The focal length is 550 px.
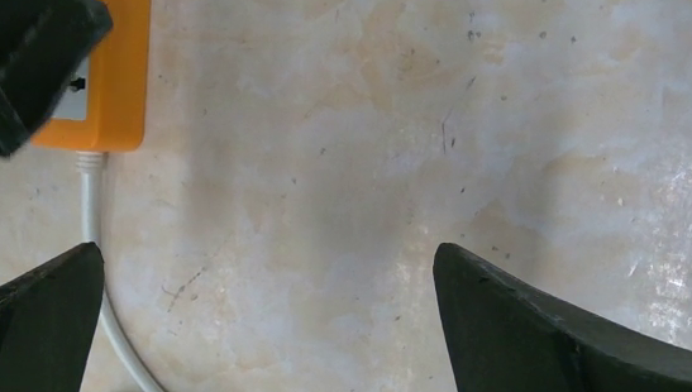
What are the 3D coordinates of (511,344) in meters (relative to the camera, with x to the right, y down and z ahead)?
(0.030, 0.027, 0.105)

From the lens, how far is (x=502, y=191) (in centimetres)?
21.3

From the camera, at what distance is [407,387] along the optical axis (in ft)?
0.760

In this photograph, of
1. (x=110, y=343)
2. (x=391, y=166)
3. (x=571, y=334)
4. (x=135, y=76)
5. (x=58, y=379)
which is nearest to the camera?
(x=571, y=334)

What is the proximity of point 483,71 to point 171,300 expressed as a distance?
178mm

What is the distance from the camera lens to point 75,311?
120 mm

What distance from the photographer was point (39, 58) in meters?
0.191

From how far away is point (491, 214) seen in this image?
21.5 centimetres

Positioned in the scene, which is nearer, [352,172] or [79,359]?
[79,359]

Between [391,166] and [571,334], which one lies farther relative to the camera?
[391,166]

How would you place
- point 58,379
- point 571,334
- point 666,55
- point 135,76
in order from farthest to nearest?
point 135,76, point 666,55, point 58,379, point 571,334

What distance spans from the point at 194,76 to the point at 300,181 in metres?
0.073

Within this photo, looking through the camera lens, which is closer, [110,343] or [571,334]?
[571,334]

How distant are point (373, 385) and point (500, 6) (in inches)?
6.27

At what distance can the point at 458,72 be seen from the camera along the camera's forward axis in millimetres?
214

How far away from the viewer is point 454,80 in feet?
0.704

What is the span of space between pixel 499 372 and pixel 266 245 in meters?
0.151

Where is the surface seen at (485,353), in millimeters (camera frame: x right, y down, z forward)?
(28, 32, 117)

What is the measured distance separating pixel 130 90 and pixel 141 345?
13.0 cm

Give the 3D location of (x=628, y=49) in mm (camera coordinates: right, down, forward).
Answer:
(96, -50, 196)

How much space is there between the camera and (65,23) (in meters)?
0.199

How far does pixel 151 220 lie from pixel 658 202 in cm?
21.4

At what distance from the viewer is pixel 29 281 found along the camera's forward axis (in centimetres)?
10.3
